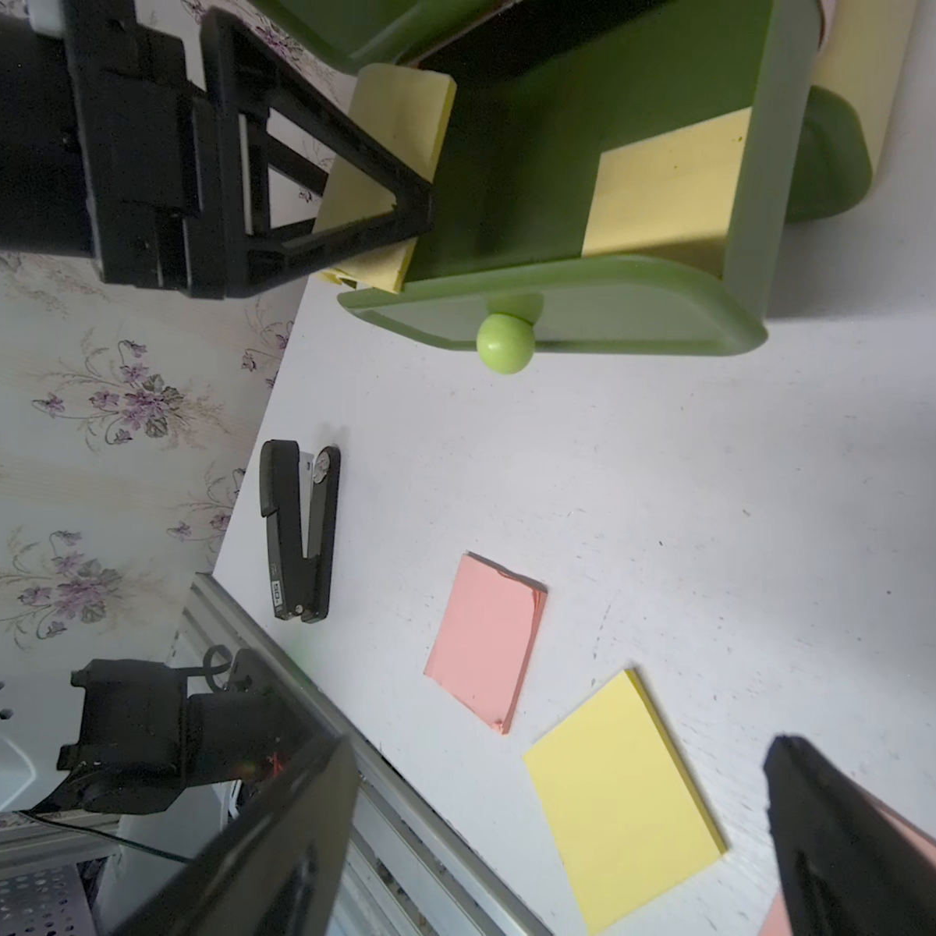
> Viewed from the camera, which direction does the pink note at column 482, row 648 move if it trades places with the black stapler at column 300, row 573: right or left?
left
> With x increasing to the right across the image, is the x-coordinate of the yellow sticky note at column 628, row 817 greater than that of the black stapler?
yes
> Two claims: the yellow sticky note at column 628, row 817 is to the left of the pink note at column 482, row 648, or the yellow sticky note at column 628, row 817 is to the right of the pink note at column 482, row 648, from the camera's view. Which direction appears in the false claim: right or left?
left
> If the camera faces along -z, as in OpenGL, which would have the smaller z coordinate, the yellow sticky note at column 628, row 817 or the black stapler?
the black stapler
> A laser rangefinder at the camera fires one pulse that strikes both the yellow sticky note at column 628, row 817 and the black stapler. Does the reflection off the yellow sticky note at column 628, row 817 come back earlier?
yes
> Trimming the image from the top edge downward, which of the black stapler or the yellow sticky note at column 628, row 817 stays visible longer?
the yellow sticky note
